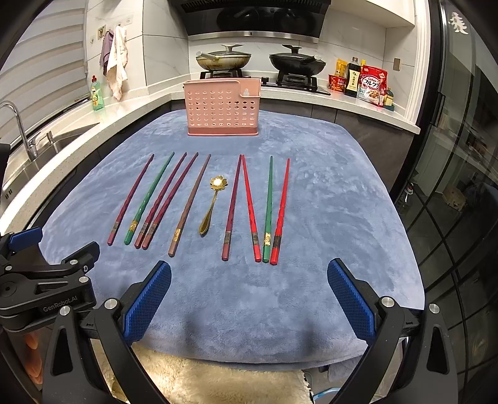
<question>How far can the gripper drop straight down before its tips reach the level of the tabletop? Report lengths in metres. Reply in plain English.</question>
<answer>The tips are 0.081 m up.</answer>
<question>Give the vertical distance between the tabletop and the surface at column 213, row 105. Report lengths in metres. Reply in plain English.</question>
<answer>Its height is 0.080 m.</answer>
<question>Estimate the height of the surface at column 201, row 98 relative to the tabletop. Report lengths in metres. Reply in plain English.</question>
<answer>Its height is 0.101 m.</answer>
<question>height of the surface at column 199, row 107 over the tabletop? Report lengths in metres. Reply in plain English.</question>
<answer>It's 0.075 m up.</answer>
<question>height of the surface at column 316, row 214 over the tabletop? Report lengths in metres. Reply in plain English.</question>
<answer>It's 0.000 m up.</answer>
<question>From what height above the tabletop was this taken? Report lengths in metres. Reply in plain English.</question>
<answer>The camera is at 0.198 m.</answer>
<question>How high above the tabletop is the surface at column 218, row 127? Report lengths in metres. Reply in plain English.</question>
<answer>Its height is 0.023 m.</answer>
